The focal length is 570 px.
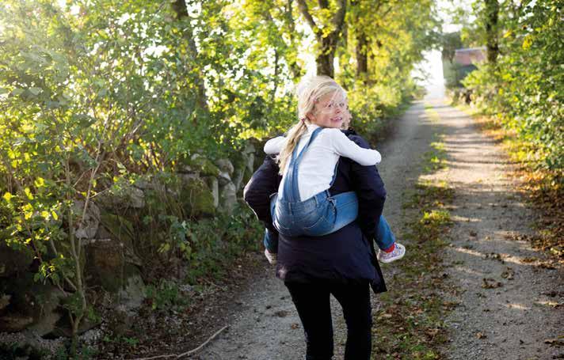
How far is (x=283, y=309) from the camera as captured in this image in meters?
6.34

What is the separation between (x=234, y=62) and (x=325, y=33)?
8.95 meters

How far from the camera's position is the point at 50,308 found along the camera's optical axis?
16.2ft

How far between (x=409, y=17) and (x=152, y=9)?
2482 centimetres

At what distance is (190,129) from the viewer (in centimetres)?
717

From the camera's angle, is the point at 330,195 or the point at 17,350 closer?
the point at 330,195

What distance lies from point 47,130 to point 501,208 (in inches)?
297

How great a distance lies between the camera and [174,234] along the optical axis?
6.54 metres

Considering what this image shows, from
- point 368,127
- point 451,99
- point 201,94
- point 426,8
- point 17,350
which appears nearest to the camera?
point 17,350

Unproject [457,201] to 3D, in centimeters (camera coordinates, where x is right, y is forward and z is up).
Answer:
(317, 1037, -39)

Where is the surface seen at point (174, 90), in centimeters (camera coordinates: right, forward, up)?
(-128, 684, 107)

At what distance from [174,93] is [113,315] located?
105 inches

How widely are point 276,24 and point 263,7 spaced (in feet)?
15.9

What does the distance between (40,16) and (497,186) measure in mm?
8913

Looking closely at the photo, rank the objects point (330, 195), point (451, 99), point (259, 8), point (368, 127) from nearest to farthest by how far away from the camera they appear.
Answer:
point (330, 195), point (259, 8), point (368, 127), point (451, 99)

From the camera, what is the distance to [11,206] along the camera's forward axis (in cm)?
437

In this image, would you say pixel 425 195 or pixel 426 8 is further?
pixel 426 8

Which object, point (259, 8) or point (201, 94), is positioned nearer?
point (201, 94)

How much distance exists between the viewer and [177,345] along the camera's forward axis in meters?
5.52

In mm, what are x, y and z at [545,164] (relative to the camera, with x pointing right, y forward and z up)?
(4143, 9016, 237)

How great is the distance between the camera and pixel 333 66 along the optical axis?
17062 mm

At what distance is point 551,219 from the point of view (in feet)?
27.8

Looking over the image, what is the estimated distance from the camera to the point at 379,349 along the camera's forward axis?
497cm
